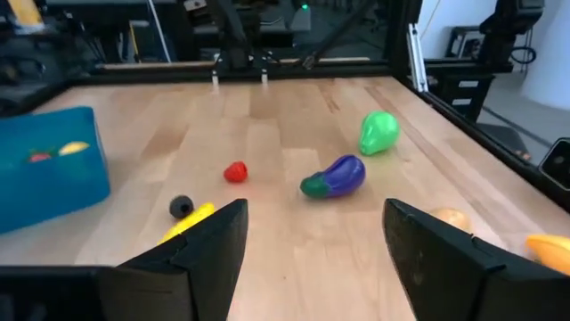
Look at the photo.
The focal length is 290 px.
camera to the purple eggplant distance pls
No need to be exact.
11 inches
0.79 inches: is the purple eggplant wider than that?
Yes
Tell me which of the small yellow fruit at (x=458, y=215) and the red strawberry at (x=236, y=172) is more distant from the lens.
The red strawberry
